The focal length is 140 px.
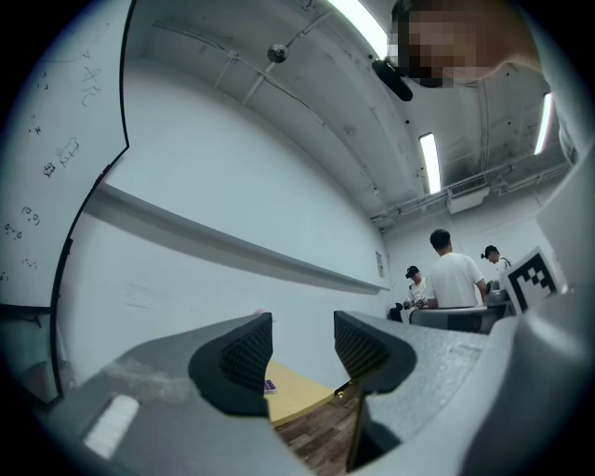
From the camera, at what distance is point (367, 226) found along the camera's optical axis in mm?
2733

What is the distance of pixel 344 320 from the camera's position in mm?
96

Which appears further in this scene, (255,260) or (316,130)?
(316,130)

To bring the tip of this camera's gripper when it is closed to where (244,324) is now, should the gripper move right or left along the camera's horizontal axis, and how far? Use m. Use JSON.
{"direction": "left", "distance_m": 0.046}

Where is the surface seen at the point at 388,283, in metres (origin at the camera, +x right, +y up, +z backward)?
(1.906, -0.969, -2.738)

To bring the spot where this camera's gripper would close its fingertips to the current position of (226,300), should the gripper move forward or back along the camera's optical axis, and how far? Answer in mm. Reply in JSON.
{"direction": "forward", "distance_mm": 673}

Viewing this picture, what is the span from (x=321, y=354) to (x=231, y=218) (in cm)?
145.7

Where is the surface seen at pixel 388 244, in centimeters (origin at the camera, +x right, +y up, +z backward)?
(222.7, -14.5, -328.3)

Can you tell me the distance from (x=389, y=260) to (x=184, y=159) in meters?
3.956

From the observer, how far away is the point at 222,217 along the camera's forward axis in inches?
30.32

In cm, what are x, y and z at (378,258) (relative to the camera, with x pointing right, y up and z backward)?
(159.4, -40.6, -267.4)

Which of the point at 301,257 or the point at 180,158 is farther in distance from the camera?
the point at 301,257

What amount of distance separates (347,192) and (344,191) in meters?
0.119

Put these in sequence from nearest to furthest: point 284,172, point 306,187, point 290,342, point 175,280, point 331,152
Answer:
point 175,280 → point 290,342 → point 284,172 → point 306,187 → point 331,152

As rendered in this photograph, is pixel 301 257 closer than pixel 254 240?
No

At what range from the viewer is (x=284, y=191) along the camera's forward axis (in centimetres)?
124.0

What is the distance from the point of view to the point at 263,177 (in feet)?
3.638

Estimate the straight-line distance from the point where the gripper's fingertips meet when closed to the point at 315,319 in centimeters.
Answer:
135.9

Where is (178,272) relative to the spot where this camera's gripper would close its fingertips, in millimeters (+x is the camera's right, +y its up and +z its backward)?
(-710, -139, -528)

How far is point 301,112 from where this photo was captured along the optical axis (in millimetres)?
1341

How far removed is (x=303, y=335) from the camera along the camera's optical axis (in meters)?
1.097

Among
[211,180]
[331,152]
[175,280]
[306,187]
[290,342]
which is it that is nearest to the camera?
[175,280]

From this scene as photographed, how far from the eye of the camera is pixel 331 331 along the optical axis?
1347mm

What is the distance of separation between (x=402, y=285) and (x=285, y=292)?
115.85 inches

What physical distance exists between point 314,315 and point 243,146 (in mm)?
1695

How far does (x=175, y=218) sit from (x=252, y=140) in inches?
39.61

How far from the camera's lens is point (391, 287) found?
2.853 m
